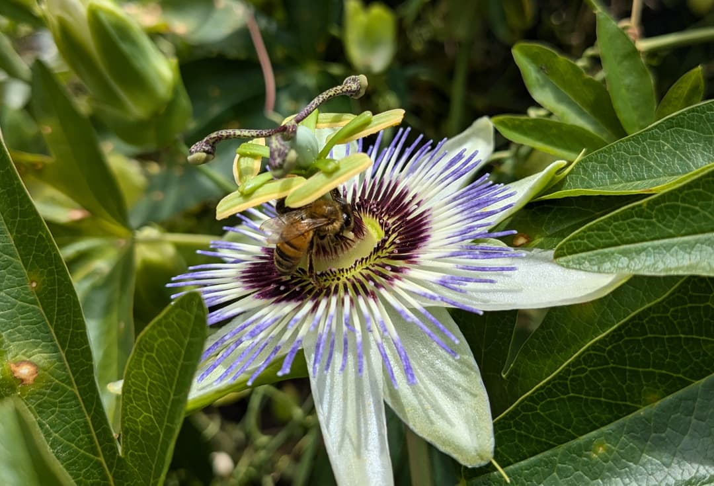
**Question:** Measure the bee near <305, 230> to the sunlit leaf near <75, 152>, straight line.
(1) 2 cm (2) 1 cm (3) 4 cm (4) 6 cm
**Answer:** (4) 6 cm

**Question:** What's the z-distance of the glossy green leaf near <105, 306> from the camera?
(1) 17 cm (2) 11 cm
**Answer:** (1) 17 cm

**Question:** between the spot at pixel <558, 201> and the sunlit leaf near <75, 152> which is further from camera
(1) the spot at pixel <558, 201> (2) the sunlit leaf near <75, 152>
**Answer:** (2) the sunlit leaf near <75, 152>

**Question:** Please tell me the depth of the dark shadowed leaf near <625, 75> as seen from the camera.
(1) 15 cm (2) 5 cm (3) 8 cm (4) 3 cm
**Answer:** (1) 15 cm

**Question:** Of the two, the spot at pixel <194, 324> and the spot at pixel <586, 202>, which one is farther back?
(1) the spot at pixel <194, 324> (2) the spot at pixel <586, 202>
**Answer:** (2) the spot at pixel <586, 202>

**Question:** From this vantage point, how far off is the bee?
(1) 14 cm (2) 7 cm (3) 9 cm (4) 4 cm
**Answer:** (1) 14 cm

